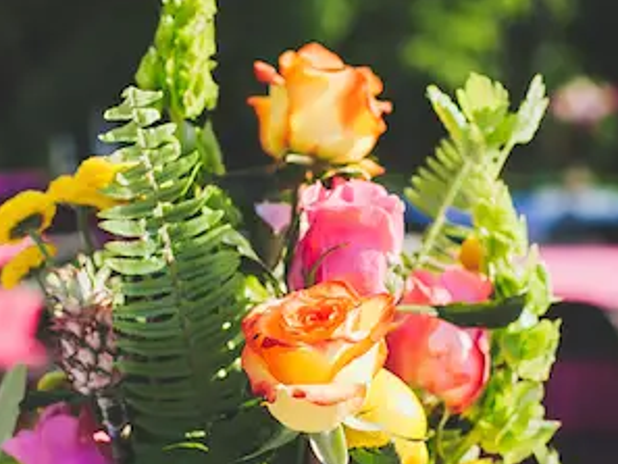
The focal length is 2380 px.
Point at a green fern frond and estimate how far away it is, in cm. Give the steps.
Location: (173, 277)
Edge pixels: (144, 90), (190, 431)
Apparent span = sqrt((190 - 144)^2 + (431 - 90)^2) = 344 px
Actual span ≈ 17.5 cm
Distance = focal length * actual span / apparent span = 2380 * 17.5 / 344 = 121.1 cm
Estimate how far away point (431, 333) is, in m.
1.243
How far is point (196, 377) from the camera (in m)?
1.228
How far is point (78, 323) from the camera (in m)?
1.250
